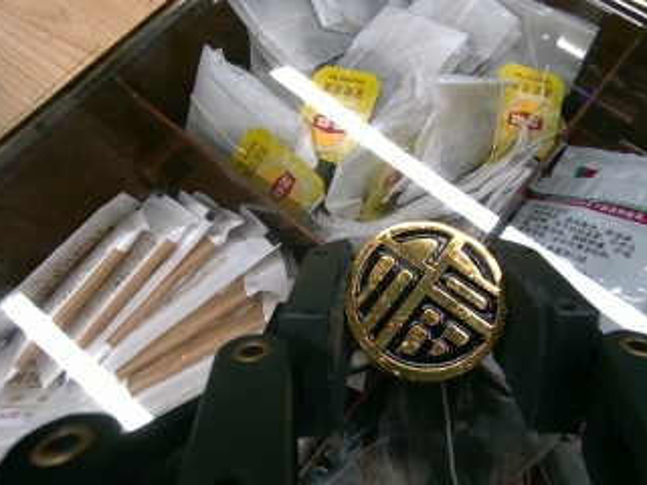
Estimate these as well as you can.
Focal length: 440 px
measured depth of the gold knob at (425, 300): 3 in
